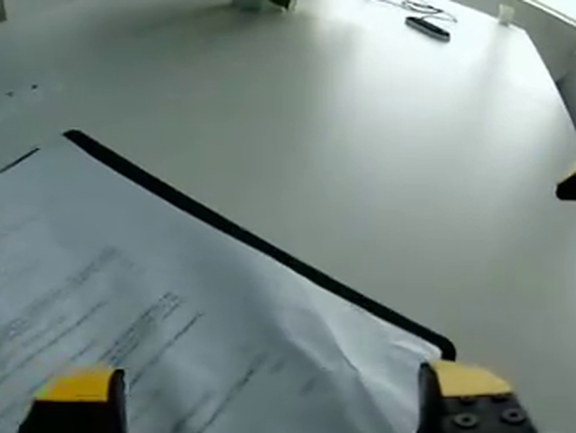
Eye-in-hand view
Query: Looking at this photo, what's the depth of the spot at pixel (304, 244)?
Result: 205 mm.
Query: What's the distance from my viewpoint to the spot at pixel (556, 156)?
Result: 336 mm.
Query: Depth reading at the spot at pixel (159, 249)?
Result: 179 mm.
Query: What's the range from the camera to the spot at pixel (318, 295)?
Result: 167 mm.
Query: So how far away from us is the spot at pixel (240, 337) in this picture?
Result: 147 mm.
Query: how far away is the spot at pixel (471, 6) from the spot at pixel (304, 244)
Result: 2134 mm.
